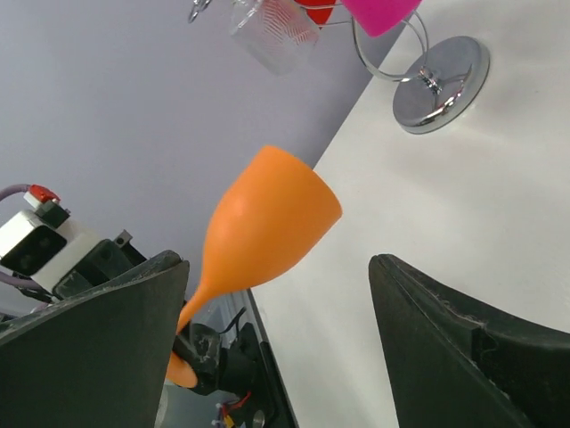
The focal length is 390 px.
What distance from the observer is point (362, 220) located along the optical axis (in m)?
0.570

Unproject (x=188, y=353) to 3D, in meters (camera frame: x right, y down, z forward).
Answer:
(-0.071, 0.103, 0.284)

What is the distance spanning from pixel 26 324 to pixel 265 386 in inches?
22.10

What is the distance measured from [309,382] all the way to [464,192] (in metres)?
0.317

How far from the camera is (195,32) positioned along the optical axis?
0.665 metres

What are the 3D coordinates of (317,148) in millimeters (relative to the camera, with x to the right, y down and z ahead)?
(69, -140, 820)

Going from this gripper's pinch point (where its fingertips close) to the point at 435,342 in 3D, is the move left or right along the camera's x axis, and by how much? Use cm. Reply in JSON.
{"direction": "right", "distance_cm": 3.8}

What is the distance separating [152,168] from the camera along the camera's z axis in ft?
2.431

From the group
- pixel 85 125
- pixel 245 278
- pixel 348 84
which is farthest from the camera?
pixel 348 84

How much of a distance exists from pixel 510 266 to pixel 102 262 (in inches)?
14.34

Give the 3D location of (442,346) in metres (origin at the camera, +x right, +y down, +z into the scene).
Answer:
(0.035, 0.029, 0.085)

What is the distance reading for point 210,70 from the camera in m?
0.698

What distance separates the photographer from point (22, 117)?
64.2 cm

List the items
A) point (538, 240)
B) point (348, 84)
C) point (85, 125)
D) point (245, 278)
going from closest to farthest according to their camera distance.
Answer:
point (245, 278) < point (538, 240) < point (85, 125) < point (348, 84)

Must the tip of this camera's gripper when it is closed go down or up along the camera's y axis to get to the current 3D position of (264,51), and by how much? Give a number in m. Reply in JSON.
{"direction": "up", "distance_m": 0.182}

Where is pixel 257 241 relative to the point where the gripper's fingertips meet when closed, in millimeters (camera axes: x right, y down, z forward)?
(-16, 2, 123)

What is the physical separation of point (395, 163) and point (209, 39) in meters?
0.394

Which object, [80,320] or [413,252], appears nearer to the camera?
[80,320]

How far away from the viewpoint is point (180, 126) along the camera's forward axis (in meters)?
0.724

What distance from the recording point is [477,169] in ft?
1.429

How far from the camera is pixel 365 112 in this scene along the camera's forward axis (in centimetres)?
69.3

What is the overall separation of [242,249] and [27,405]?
214 mm

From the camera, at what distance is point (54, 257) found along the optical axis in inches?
12.02

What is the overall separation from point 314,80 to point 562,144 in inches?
19.17

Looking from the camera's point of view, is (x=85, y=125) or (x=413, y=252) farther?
(x=85, y=125)

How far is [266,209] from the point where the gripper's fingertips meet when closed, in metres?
0.123

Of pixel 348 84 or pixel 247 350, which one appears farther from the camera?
pixel 348 84
